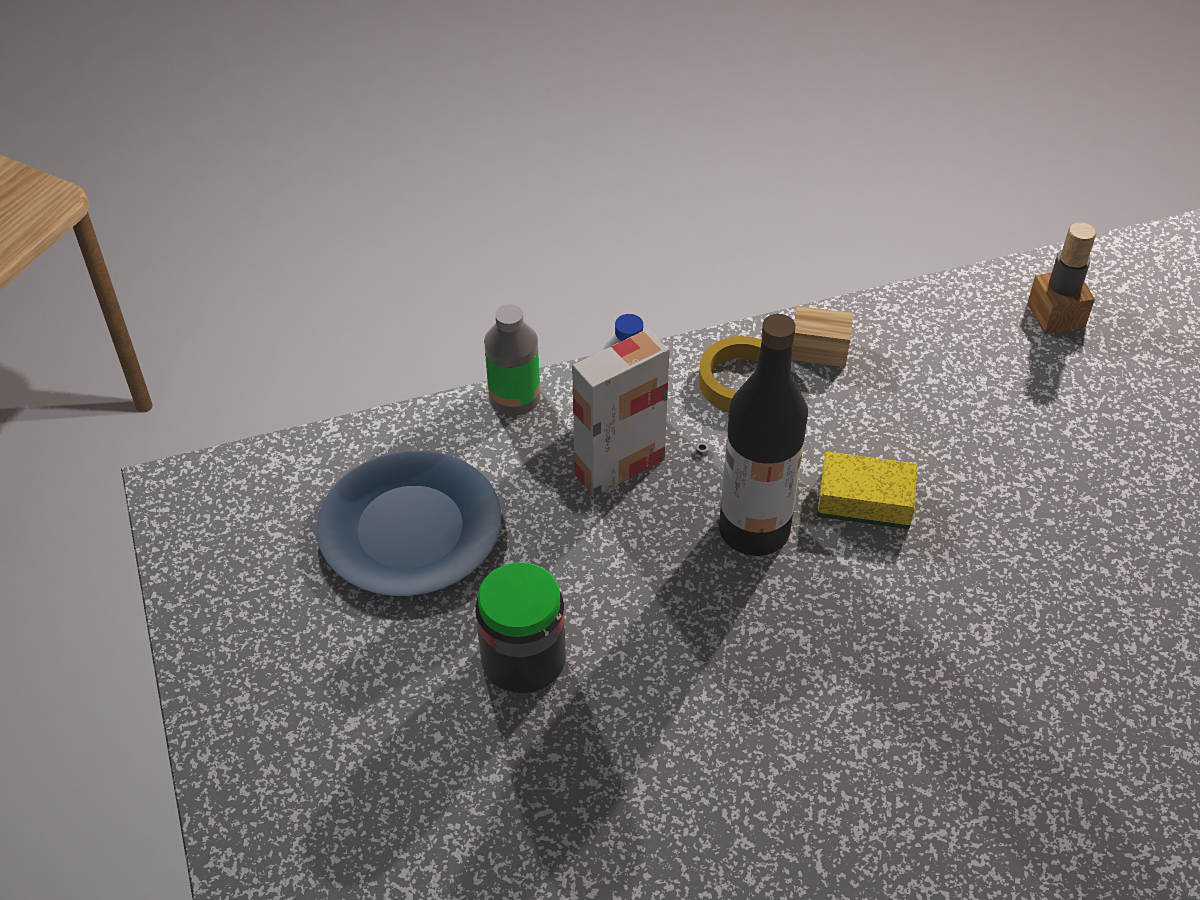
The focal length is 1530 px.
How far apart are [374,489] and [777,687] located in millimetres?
483

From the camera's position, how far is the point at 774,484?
1508mm

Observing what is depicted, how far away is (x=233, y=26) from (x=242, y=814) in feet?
7.693

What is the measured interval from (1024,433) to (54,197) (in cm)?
143.6

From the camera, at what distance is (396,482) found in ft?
5.425

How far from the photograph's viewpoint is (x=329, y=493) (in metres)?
1.634

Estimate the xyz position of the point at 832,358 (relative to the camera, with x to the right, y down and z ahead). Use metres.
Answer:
(0.269, -0.106, 1.765)

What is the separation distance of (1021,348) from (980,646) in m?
0.430

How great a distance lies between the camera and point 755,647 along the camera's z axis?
4.995 ft

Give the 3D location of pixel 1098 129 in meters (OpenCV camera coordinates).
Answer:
(1.007, -0.648, 3.086)

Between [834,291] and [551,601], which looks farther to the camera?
[834,291]

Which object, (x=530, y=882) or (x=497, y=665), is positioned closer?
(x=530, y=882)

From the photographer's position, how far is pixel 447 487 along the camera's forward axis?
5.407 ft

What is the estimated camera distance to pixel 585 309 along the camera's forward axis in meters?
2.753

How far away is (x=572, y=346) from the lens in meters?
2.693

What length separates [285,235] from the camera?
2.885 meters

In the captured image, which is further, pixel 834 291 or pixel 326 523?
pixel 834 291

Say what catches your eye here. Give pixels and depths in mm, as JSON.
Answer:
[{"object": "block", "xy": [822, 336], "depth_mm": 1742}]
